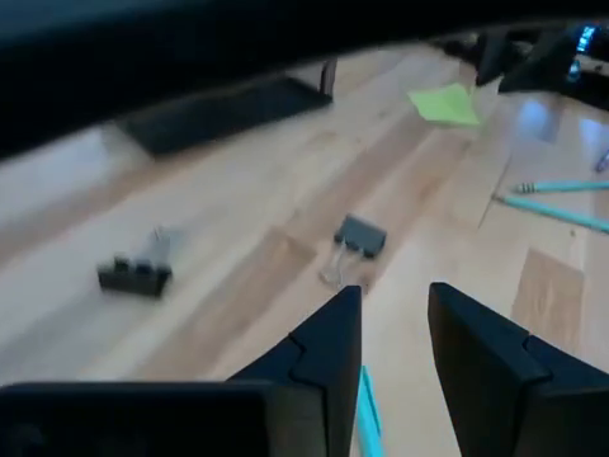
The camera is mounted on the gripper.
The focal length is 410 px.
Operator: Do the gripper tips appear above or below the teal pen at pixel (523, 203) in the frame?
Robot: The gripper tips appear below the teal pen at pixel (523, 203) in the frame.
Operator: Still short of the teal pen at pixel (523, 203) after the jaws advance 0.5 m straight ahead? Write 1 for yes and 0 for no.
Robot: 0
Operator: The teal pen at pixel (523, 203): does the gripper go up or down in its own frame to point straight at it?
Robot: Go down.
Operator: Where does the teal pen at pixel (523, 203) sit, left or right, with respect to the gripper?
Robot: Right, that's it.
